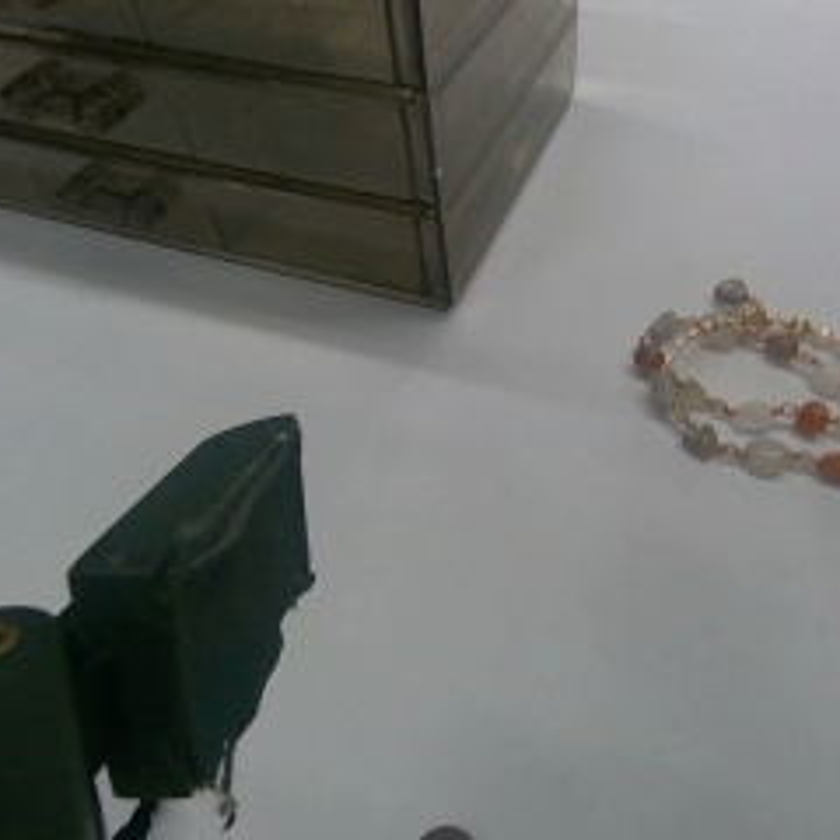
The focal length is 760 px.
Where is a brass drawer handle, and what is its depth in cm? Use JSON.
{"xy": [92, 99], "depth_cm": 21.5}
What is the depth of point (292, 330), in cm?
23.4
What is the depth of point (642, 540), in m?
0.187
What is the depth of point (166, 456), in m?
0.206
